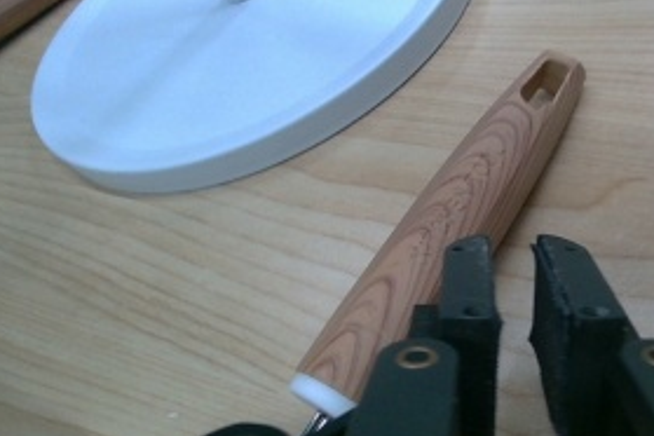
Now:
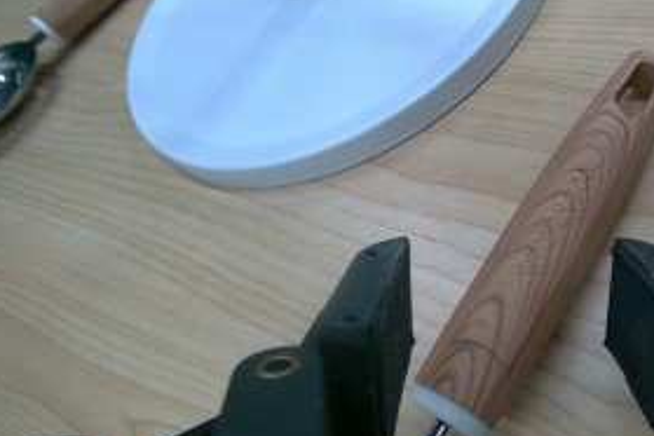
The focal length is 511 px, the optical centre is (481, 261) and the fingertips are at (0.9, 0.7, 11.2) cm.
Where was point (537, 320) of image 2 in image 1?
[430, 301]
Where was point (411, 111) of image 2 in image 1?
[323, 112]
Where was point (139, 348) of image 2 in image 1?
[10, 364]
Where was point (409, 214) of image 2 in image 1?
[317, 214]
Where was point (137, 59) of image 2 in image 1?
[44, 71]
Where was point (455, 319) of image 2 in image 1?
[343, 306]
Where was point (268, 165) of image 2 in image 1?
[171, 167]
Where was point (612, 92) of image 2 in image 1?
[519, 86]
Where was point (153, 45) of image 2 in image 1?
[64, 57]
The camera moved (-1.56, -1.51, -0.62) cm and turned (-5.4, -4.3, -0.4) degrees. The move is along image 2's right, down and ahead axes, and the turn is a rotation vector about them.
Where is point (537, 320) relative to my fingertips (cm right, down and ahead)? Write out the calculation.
Match in image 1: (430, 301)
Lens distortion: small
With the camera's turn undone = (430, 301) rotated by (5.4, 4.3, 0.4) degrees = (469, 252)
Shift in x = 469 - 537 = -68 px
Pixels from centre = 469 - 481 = -12 px
Depth = (focal length * move right - pixels from centre * move ahead) / shift = (511 * (-1.56) - (-12) * (-0.62)) / (-68) = (-797.16 - 7.44) / (-68) = -804.6 / (-68) = 11.8 cm
Right of the camera = (x - centre x) * depth / focal length = (537 - 481) * 11.8 / 511 = 1.3 cm
Down from the camera = (y - centre y) * depth / focal length = (320 - 261) * 11.8 / 511 = 1.4 cm
Offset = (right, down, depth) - fingertips = (1.3, 1.4, 11.8) - (0.9, 0.7, 11.2) = (0.4, 0.7, 0.6) cm
Between the fingers? yes
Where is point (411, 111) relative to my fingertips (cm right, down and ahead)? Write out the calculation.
Match in image 1: (323, 112)
Lens distortion: small
With the camera's turn undone = (323, 112) rotated by (5.4, 4.3, 0.4) degrees = (361, 61)
Shift in x = 361 - 411 = -50 px
Pixels from centre = 361 - 481 = -120 px
Depth = (focal length * move right - pixels from centre * move ahead) / shift = (511 * (-1.56) - (-120) * (-0.62)) / (-50) = (-797.16 - 74.4) / (-50) = -871.56 / (-50) = 17.4 cm
Right of the camera = (x - centre x) * depth / focal length = (411 - 481) * 17.4 / 511 = -2.4 cm
Down from the camera = (y - centre y) * depth / focal length = (111 - 261) * 17.4 / 511 = -5.1 cm
Offset = (right, down, depth) - fingertips = (-2.4, -5.1, 17.4) - (0.9, 0.7, 11.2) = (-3.3, -5.8, 6.2) cm
Between the fingers? no
